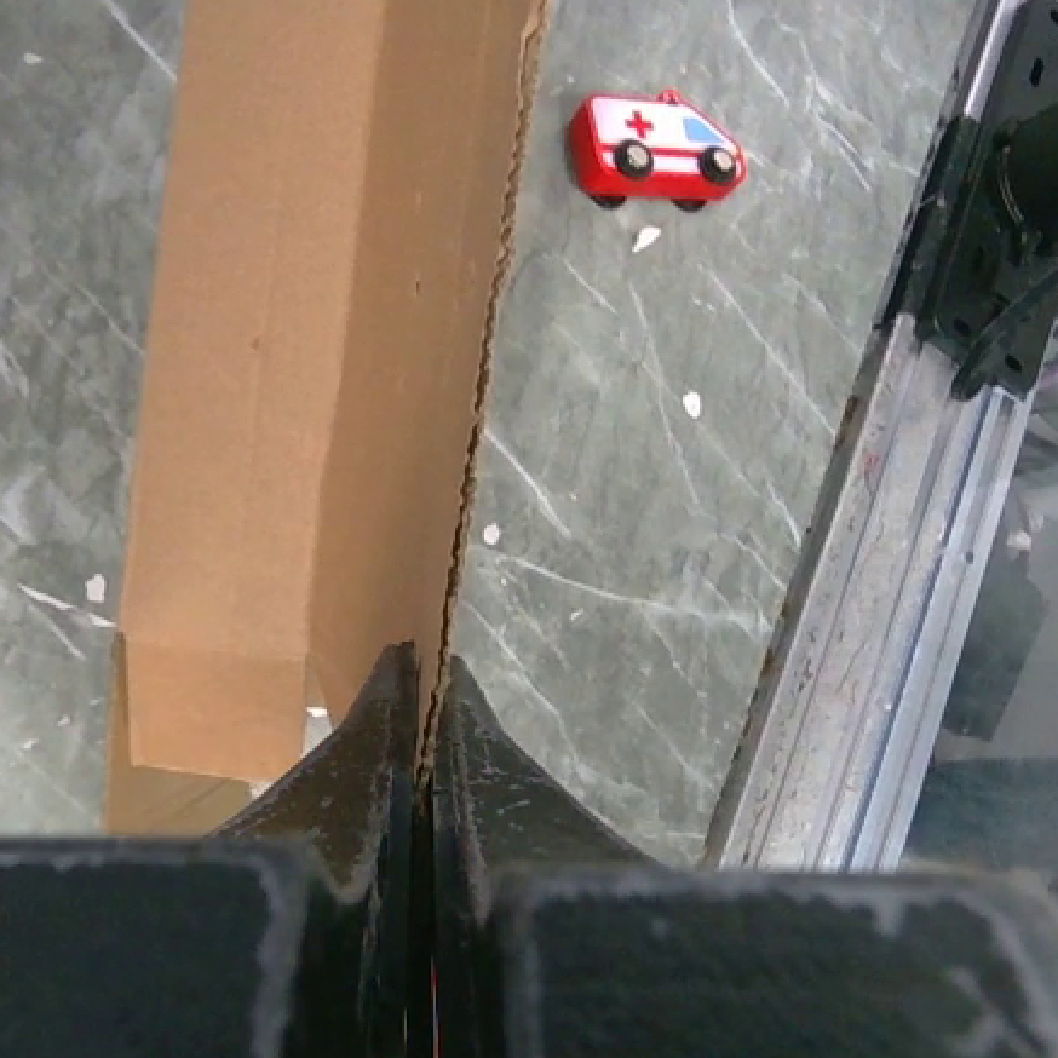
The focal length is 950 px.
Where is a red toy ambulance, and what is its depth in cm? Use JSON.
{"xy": [640, 146], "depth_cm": 36.3}
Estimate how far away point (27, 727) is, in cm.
30.0
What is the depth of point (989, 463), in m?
0.445
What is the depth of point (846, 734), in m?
0.409
